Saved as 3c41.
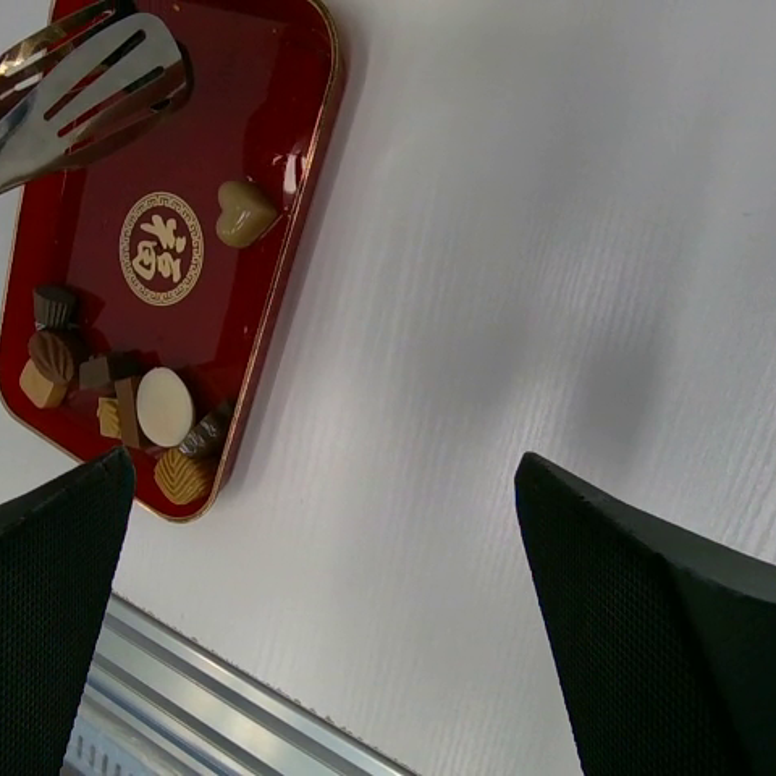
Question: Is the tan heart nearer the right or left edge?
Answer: left

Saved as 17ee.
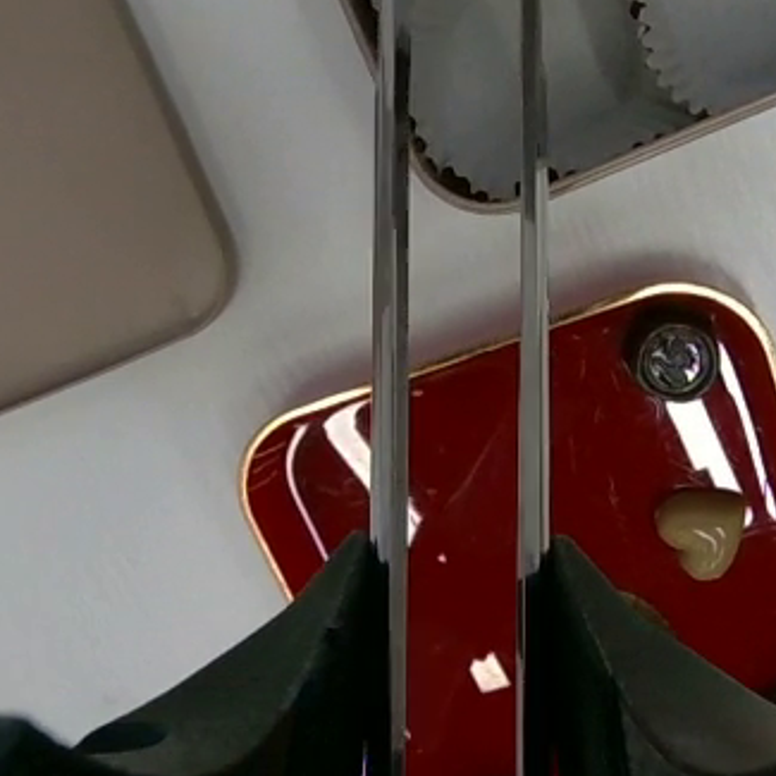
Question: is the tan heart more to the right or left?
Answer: right

